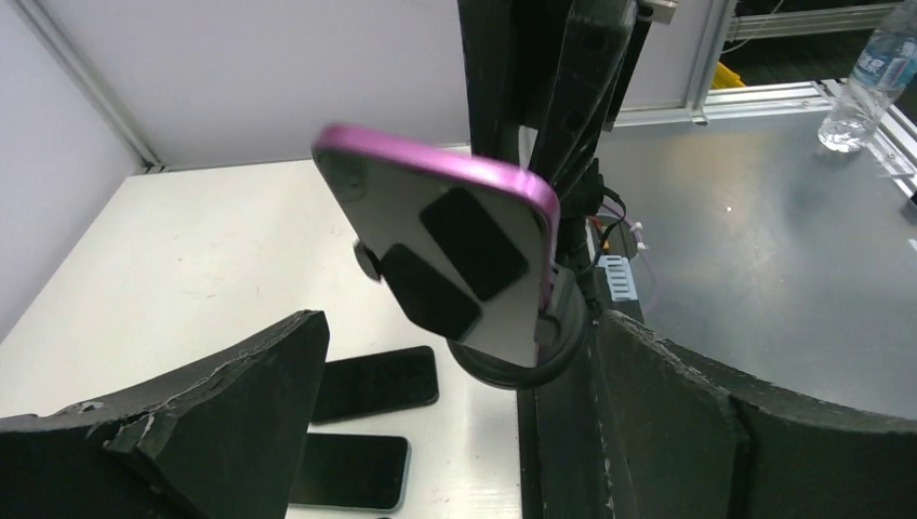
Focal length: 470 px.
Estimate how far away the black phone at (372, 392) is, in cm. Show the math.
Physical size ≈ 6.8 cm
Edges: (366, 356), (376, 413)
Size in pixels = sqrt((376 - 366)^2 + (413 - 356)^2) = 58 px
Depth = focal length * physical size / size in pixels = 470 * 6.8 / 58 = 55.1 cm
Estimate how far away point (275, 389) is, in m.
0.11
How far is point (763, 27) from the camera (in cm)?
201.7
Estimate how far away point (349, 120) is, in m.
0.81
